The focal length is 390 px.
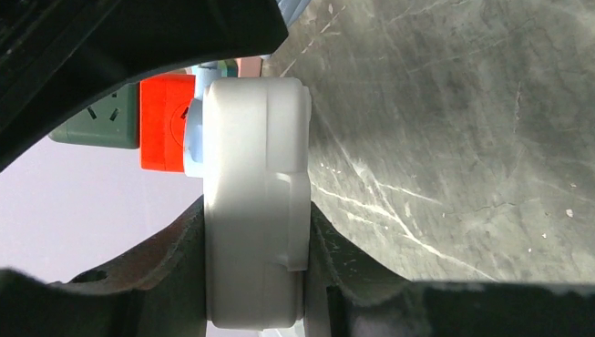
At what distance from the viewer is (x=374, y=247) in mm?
291

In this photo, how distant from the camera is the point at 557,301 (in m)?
0.035

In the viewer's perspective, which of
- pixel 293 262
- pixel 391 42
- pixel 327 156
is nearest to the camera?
pixel 293 262

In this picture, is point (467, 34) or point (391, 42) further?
point (391, 42)

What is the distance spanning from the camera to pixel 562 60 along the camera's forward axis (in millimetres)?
150

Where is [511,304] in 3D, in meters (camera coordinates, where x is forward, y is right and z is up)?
(0.034, 0.018, -0.012)

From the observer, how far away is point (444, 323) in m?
0.033

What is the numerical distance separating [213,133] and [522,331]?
0.090 m

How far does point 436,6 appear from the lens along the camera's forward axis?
20.0cm

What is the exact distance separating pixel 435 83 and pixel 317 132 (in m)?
0.148

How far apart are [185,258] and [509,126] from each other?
0.493 feet

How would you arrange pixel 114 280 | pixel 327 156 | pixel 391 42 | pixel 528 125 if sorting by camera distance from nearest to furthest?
pixel 114 280, pixel 528 125, pixel 391 42, pixel 327 156

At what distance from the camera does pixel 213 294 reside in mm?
115

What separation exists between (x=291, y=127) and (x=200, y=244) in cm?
4.1

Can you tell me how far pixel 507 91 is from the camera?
173 mm

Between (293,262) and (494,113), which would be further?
(494,113)

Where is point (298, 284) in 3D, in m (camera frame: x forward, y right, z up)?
(0.117, 0.000, -0.034)

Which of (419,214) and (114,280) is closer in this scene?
(114,280)

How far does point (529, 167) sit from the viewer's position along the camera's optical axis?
0.169 metres

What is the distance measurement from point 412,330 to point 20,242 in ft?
2.266

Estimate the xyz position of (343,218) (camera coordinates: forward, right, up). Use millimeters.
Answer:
(327, 37, -41)

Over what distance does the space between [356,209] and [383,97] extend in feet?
0.304

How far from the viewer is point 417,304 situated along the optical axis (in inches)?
1.44
